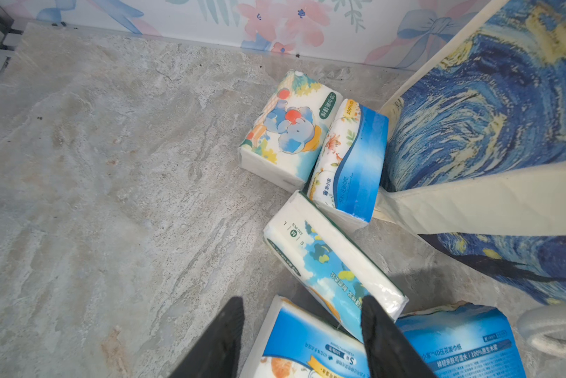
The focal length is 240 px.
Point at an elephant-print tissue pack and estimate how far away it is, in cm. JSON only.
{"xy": [279, 150], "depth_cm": 28.2}
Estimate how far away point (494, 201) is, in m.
0.182
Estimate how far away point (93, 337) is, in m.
0.237
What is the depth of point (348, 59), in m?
0.449
